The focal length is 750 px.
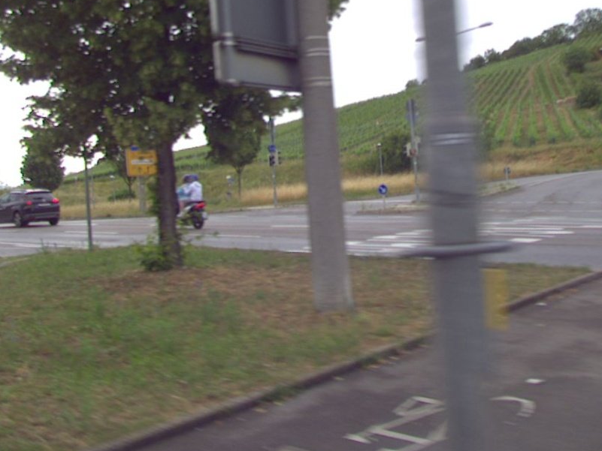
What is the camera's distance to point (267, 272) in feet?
34.6

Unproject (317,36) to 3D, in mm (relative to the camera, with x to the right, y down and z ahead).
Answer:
(177, -1894, 7643)

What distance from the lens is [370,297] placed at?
810 centimetres

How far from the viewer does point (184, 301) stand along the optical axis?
8618 millimetres

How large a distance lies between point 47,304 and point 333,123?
389cm

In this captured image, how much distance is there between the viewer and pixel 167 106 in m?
9.23

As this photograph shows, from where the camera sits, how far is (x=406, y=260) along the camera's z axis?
35.8 ft

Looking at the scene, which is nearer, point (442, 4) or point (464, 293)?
point (442, 4)

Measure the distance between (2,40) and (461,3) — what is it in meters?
9.53

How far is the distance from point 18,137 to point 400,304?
6.09 metres

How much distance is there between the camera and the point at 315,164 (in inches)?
303

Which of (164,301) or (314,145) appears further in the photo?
(164,301)

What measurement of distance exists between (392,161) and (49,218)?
44.7 metres

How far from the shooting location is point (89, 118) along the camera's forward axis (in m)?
10.7

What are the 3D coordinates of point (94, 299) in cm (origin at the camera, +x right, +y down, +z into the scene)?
(-221, 77, 815)

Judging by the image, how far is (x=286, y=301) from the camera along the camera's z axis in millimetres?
8247

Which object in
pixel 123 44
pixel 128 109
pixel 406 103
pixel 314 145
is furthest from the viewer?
pixel 406 103

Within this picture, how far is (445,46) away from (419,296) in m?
5.71

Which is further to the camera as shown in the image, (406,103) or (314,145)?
(406,103)

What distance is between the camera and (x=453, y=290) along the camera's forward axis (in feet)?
27.3

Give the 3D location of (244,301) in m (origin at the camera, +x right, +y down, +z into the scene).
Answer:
(-0.63, 0.82, 8.47)

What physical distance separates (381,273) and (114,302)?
129 inches

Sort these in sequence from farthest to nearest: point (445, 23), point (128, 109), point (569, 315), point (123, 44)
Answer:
point (128, 109)
point (123, 44)
point (569, 315)
point (445, 23)
